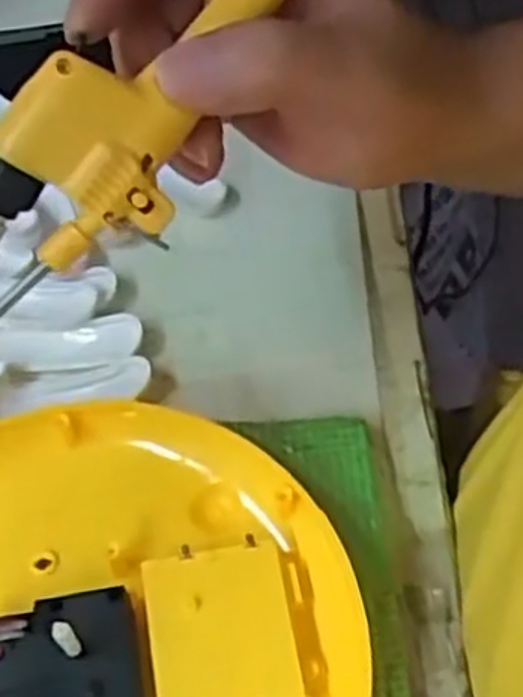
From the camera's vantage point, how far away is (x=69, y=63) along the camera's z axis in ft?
0.855

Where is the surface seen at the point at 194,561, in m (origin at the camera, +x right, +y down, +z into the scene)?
(-0.023, 0.074, 0.338)

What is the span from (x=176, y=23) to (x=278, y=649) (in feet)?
0.662

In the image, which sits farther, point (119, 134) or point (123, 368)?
point (123, 368)

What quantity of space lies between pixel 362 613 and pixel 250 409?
109mm

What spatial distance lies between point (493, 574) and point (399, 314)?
14.2 cm

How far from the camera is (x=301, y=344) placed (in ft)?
1.429

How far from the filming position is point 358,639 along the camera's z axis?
330 millimetres

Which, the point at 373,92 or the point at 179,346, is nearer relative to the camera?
the point at 373,92

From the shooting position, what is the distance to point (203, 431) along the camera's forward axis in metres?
0.364

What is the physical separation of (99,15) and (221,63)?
1.54 inches

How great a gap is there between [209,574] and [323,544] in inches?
1.63

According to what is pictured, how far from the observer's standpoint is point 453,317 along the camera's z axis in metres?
1.054

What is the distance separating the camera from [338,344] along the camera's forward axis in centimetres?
43.3

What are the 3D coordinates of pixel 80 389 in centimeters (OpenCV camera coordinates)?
(-7.8, 1.8, 41.7)

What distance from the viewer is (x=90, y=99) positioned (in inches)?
10.32

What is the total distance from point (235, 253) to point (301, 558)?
0.173 metres

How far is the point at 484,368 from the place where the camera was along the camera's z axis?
107.3 centimetres

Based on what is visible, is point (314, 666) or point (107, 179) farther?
point (314, 666)

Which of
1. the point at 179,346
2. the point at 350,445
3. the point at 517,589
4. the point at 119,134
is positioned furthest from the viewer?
the point at 179,346

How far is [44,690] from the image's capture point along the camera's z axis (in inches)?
12.13

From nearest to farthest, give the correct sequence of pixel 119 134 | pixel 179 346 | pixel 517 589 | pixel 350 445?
pixel 119 134 → pixel 517 589 → pixel 350 445 → pixel 179 346

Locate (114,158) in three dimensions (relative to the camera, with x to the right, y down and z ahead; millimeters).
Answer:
(-40, -52, 265)
